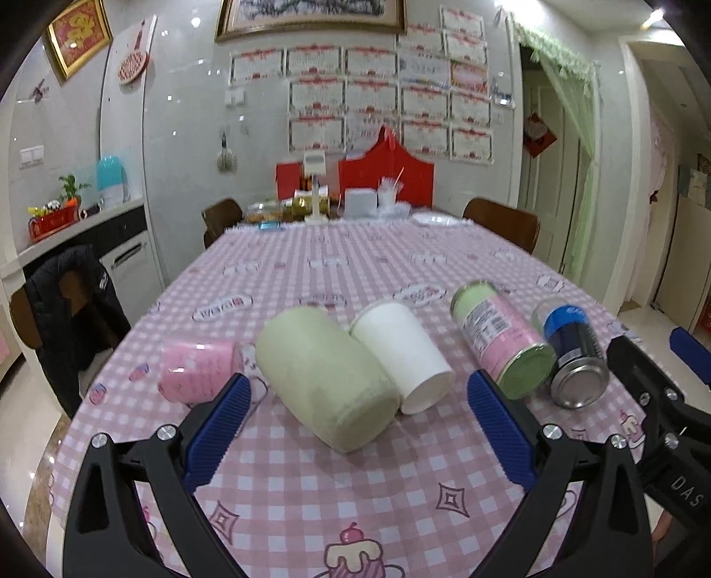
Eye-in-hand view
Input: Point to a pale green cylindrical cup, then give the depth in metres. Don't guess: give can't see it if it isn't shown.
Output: x=324, y=378, 0.168 m
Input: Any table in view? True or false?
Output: True.
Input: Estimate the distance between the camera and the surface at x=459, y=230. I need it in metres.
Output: 0.774
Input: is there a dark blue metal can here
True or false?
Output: True.
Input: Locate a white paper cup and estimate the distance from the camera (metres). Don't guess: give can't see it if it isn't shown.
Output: x=402, y=356, 0.213 m
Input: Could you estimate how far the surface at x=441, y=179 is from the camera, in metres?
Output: 1.291
